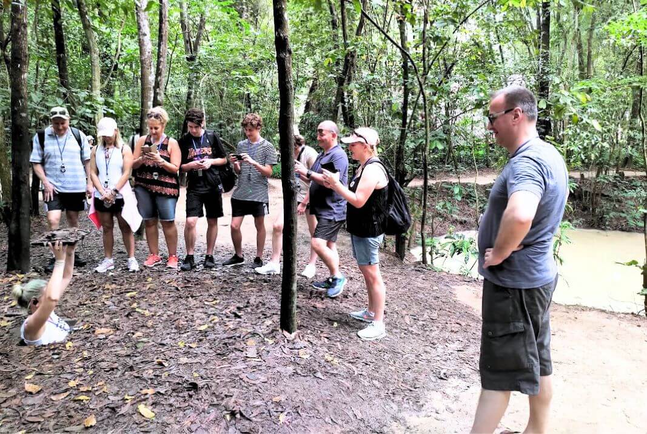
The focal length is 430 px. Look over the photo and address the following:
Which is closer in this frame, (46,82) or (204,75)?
(46,82)

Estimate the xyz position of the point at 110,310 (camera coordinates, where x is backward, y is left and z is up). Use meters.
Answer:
(-4.02, 1.99, -0.87)

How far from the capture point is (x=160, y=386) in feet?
9.30

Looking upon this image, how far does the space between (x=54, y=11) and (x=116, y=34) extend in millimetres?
5101

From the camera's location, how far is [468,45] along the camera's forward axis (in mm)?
6766

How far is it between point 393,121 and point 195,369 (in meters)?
6.15

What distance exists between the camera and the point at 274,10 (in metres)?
3.11

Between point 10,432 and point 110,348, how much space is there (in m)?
0.92

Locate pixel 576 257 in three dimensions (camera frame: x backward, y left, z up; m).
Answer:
(-12.47, -7.37, -1.18)

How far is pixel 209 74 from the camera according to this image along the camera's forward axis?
42.8ft

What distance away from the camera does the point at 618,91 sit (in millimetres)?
10594

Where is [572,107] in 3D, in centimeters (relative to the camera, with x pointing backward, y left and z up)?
(-563, -326, 143)

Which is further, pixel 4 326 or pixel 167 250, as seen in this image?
pixel 167 250

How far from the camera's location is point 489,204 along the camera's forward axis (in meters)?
2.33

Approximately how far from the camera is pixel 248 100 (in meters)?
15.8

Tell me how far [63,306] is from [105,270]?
107 centimetres

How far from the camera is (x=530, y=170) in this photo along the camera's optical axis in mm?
2076

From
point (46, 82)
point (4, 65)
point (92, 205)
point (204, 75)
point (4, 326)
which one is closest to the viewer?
point (4, 326)

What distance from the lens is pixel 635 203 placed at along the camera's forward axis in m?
15.4

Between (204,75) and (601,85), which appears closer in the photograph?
(601,85)

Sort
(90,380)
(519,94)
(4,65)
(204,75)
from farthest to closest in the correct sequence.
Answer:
(204,75), (4,65), (90,380), (519,94)

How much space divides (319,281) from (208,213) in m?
1.62

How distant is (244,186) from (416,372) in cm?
304
